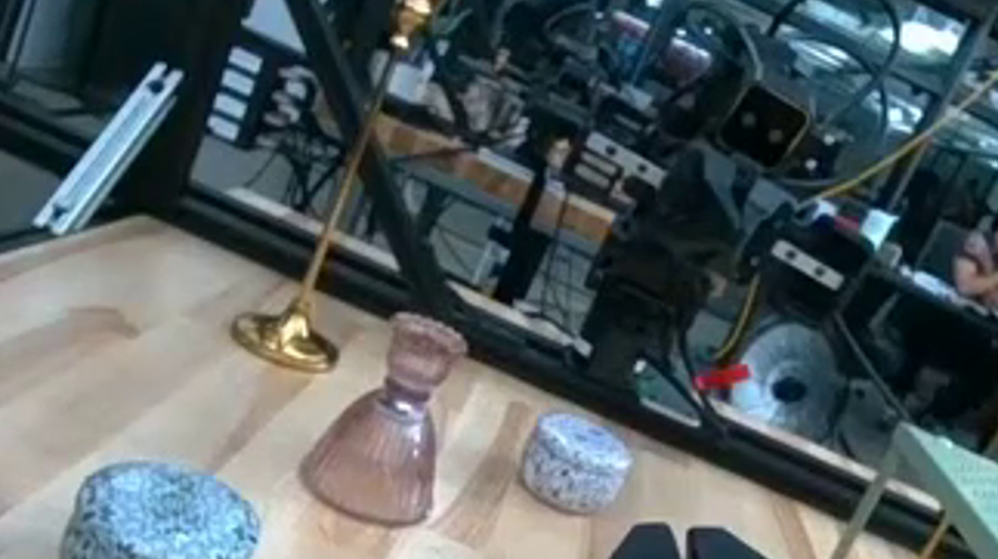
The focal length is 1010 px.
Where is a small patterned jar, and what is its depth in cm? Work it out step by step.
Position in the image: (573, 458)
Opposite edges: (528, 442), (619, 488)
Size in the image = sqrt((619 - 528)^2 + (488 - 442)^2) = 102 px
Real size ≈ 5.9 cm
Depth = focal length * real size / size in the image = 1010 * 5.9 / 102 = 58.4 cm
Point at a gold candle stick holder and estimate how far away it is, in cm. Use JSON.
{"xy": [279, 335], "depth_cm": 62.1}
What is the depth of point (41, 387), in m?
0.463
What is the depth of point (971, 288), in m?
3.508
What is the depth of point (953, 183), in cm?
344.2
